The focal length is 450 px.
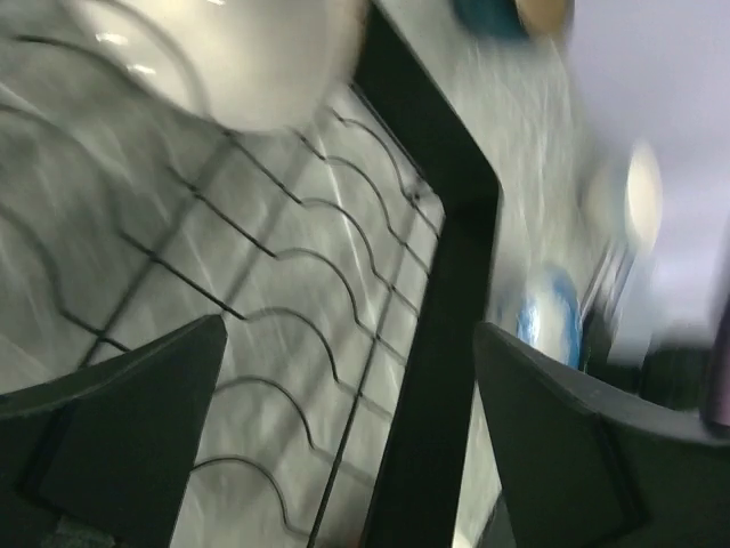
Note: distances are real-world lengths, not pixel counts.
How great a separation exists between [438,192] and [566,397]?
309 millimetres

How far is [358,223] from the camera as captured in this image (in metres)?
0.321

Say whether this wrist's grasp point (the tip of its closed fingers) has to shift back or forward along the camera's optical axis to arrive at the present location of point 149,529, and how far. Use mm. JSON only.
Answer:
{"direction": "back", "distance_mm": 47}

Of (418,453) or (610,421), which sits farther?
(418,453)

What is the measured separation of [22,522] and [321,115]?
276 millimetres

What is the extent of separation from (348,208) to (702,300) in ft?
2.364

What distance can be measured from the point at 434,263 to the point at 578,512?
0.302 meters

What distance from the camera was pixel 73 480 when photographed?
7.5 cm

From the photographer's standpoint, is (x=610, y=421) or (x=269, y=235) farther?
(x=269, y=235)

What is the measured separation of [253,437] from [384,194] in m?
0.192

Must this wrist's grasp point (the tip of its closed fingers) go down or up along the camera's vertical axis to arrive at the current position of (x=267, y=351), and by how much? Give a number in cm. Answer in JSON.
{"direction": "down", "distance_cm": 2.7}

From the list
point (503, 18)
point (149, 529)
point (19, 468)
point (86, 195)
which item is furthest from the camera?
point (503, 18)

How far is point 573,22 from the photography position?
53.5cm

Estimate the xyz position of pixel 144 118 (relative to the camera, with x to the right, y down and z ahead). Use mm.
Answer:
(-113, -82, 229)

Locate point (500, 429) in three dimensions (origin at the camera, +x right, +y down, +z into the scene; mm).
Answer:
(37, 41, 119)

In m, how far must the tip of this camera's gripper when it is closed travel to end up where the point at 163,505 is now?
0.071

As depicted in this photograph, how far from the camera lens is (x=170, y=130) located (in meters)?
0.238

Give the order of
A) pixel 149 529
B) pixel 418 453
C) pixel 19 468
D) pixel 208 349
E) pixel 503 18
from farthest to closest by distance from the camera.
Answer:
pixel 503 18, pixel 418 453, pixel 208 349, pixel 149 529, pixel 19 468

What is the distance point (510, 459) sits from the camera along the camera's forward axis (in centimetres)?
11.1

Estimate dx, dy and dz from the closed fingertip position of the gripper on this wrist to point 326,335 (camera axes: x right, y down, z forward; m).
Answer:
(-0.019, 0.021, 0.152)

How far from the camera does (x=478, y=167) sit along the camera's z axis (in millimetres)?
344

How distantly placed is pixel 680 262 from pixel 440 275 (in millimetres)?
558

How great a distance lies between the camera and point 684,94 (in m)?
0.533

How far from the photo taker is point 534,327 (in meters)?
0.440

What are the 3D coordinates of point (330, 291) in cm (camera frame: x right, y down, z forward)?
(-2.2, 1.0, 30.3)

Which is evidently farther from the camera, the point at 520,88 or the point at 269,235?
the point at 520,88

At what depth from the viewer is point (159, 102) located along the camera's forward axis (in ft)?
0.767
